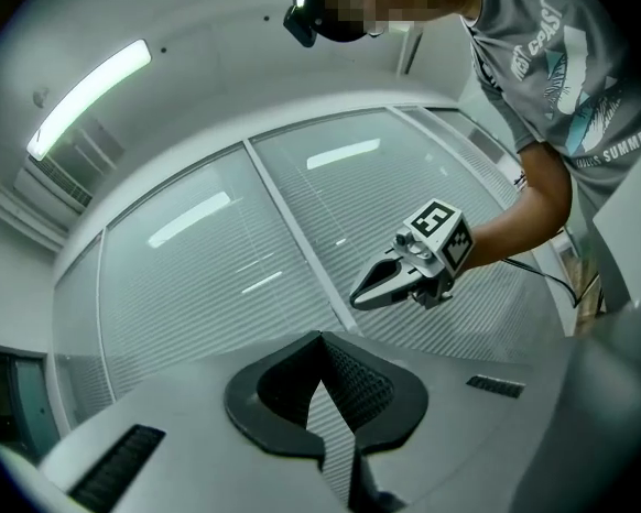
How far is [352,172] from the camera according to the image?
90.7cm

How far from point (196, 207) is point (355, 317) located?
1.000 m

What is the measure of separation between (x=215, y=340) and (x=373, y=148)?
4.682ft

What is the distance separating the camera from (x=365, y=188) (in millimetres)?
855

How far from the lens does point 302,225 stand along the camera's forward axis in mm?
755

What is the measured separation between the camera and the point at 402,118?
1.245m

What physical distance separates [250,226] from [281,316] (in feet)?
1.443

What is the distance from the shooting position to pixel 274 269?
66.7 cm

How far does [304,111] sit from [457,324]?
1913mm

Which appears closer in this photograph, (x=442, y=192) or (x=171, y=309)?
(x=171, y=309)

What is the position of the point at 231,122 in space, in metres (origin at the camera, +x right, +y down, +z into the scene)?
(-0.753, -1.146, 1.072)

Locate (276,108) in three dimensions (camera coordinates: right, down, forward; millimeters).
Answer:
(-386, -1343, 1165)

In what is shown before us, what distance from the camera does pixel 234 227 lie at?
2.430 feet

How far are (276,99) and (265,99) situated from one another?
0.102m

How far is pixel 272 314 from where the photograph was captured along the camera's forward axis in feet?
1.955

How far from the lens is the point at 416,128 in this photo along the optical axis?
116.9cm

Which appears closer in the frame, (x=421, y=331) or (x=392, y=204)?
(x=421, y=331)

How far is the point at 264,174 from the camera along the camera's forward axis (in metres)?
0.890

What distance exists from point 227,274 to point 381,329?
65.8 centimetres

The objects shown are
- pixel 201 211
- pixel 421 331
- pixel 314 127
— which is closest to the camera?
pixel 421 331

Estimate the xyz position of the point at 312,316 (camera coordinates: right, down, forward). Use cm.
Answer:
(-3.0, 22.1, 59.3)

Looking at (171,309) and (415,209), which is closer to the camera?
(171,309)

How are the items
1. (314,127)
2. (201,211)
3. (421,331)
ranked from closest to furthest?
(421,331) < (201,211) < (314,127)
